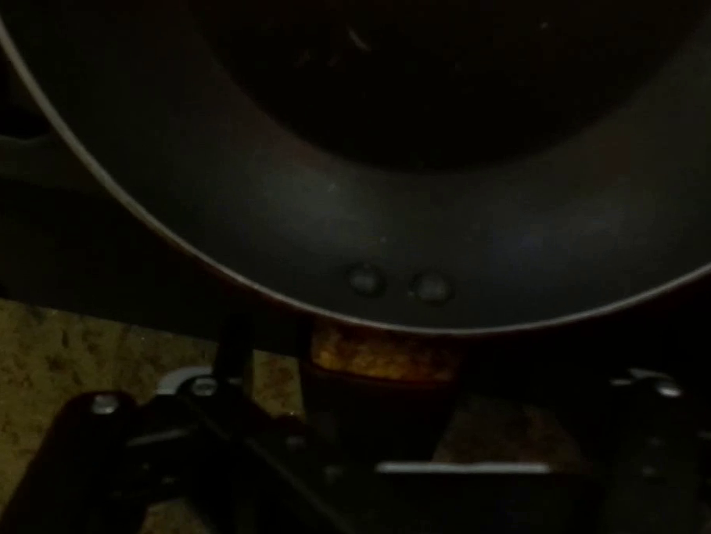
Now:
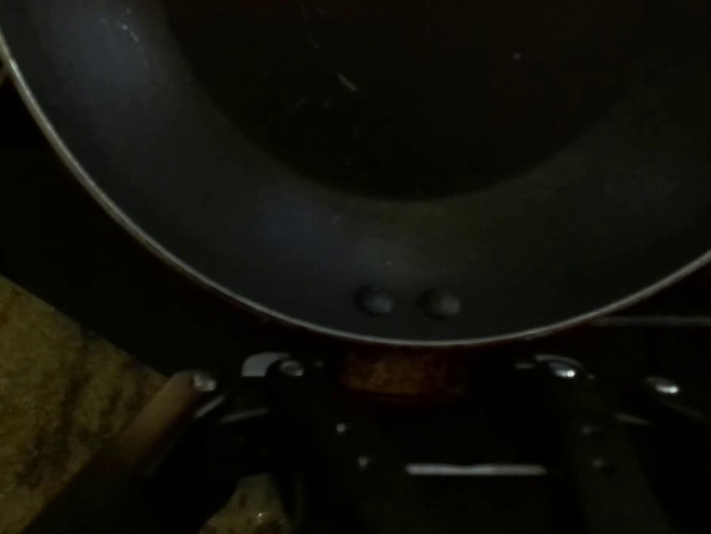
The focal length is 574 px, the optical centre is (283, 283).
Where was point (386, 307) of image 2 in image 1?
moved
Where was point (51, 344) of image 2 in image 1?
out of view
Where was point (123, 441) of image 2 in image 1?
on the gripper
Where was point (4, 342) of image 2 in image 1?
out of view
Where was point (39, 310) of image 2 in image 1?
out of view
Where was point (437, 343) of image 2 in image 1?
moved
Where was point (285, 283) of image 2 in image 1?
moved
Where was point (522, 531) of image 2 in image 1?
on the gripper
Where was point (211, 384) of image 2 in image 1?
on the gripper
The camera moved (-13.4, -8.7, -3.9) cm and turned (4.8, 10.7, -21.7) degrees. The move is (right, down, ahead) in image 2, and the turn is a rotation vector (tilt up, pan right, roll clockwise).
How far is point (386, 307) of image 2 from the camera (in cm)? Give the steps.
In image 1: it moved, so can't triangulate
Depth by eye ≈ 14.2 cm
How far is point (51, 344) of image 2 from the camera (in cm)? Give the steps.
In image 1: out of view, so can't triangulate
Depth by eye ≈ 24.8 cm
